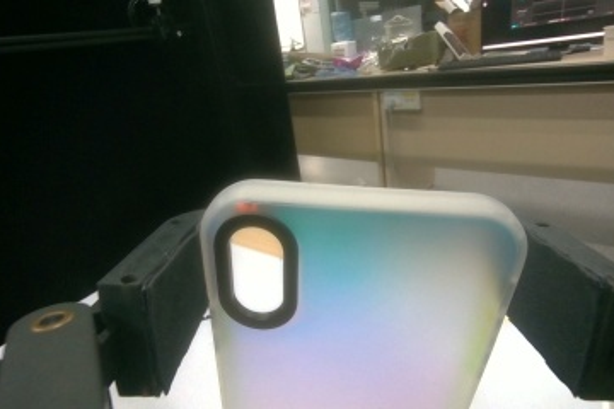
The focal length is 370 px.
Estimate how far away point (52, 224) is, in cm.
109.6
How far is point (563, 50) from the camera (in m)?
1.49
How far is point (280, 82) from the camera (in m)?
1.40
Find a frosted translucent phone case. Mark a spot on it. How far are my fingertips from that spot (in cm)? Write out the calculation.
Where the fingertips would meet: pixel (348, 226), depth ≈ 11.2 cm
Frosted translucent phone case: pixel (408, 259), depth ≈ 7.7 cm
Forward = object depth - fingertip depth = 7.7 - 11.2 = -3.5 cm
Right of the fingertips ≈ 1.0 cm
Down from the fingertips ≈ 0.5 cm
Straight-line distance = √(forward² + right² + down²) = √((-3.5)² + 1.0² + 0.5²) = 3.7 cm
